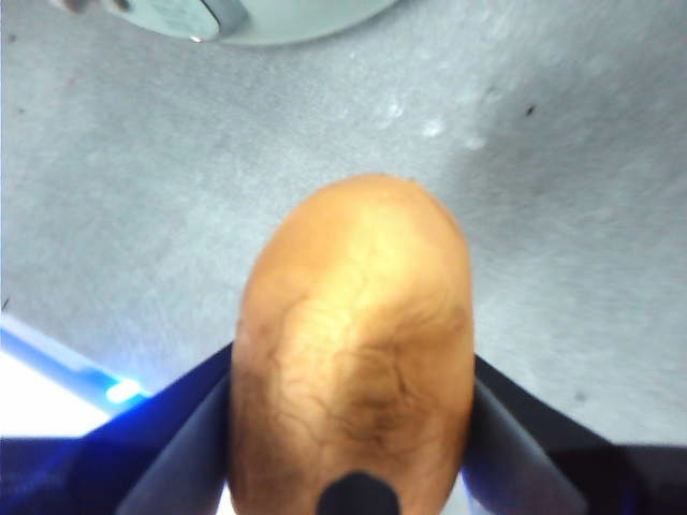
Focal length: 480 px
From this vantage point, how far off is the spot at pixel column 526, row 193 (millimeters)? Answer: 278 mm
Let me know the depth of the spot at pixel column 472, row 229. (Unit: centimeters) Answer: 28.2 cm
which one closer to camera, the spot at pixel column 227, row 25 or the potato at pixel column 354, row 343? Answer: the potato at pixel column 354, row 343
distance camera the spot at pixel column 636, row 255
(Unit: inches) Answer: 10.9 in
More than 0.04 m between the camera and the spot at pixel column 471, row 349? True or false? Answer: true
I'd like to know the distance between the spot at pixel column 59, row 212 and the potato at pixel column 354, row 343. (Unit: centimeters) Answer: 27.5 cm
